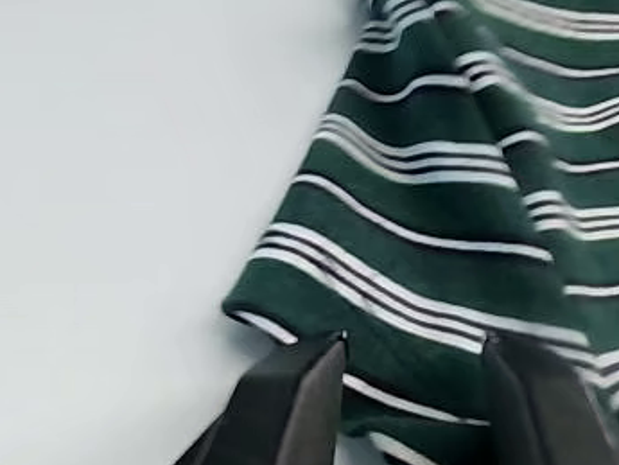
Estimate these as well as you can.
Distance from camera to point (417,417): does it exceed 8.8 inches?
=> no
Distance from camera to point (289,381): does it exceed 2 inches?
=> yes
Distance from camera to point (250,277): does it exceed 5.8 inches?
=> no
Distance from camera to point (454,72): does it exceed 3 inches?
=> yes
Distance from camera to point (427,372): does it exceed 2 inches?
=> yes
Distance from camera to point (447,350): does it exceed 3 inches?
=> yes
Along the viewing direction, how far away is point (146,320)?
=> 4.7 inches
